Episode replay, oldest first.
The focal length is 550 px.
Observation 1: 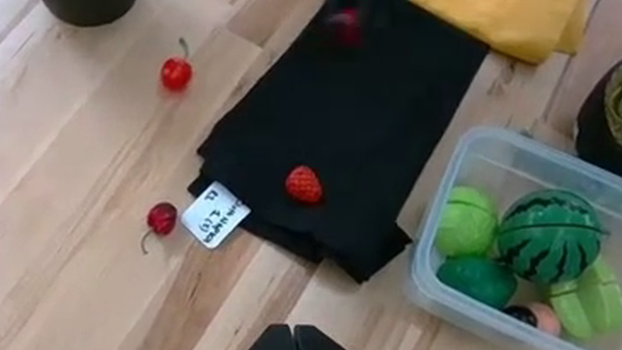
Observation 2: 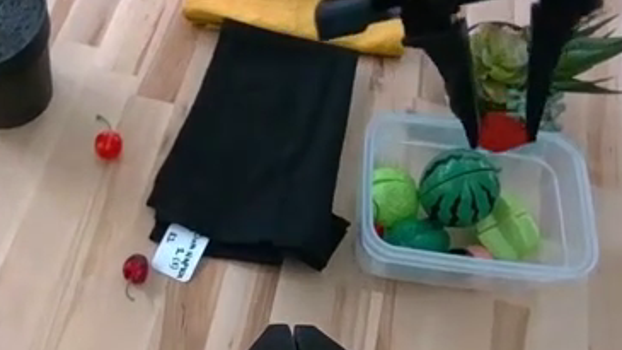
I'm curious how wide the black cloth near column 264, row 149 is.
14.5 cm
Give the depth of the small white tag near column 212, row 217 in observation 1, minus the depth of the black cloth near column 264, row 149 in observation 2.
-8.8 cm
